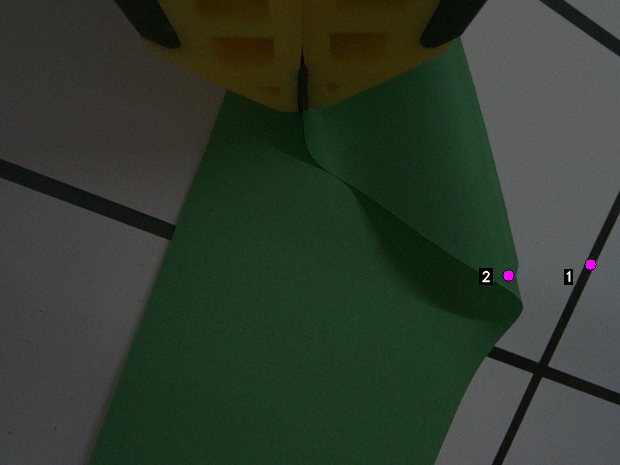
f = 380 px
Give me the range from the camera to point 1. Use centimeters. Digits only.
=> 12.4
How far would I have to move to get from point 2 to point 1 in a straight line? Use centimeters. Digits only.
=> 3.7
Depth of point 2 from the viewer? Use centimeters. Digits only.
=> 11.0
